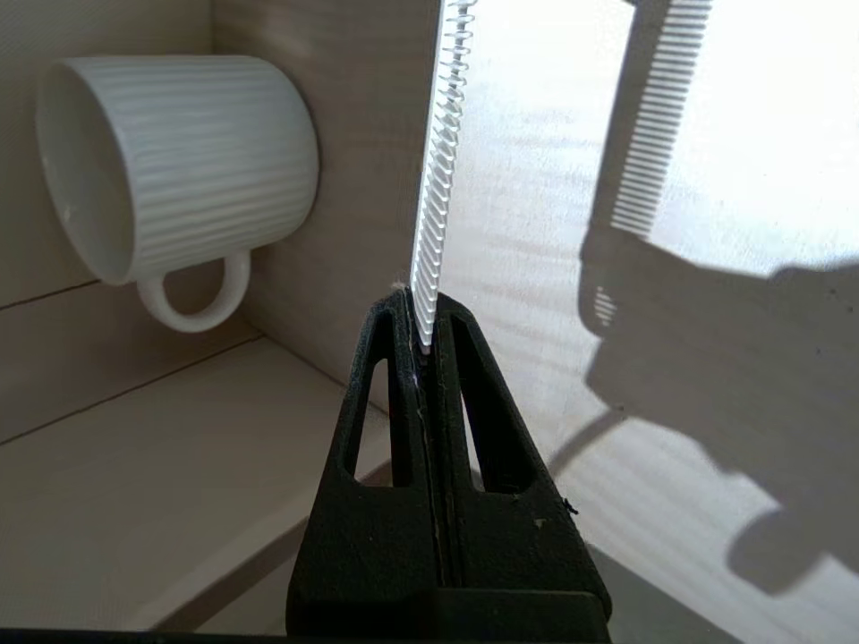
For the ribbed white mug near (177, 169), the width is 12 centimeters.
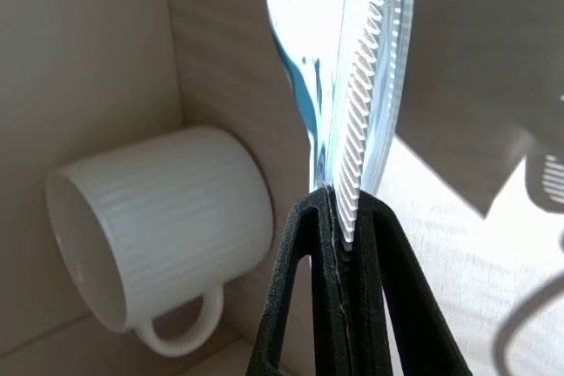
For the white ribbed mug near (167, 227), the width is 12 centimeters.
